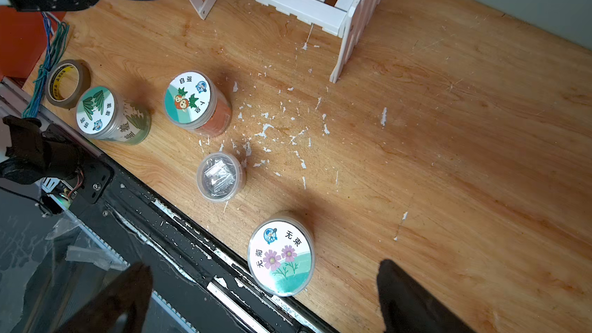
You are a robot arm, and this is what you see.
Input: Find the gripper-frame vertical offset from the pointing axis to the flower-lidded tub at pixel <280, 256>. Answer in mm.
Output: down 157 mm
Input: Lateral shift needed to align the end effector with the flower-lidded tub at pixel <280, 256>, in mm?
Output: right 21 mm
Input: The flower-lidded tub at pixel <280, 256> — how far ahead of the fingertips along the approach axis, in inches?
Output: 5.3 in
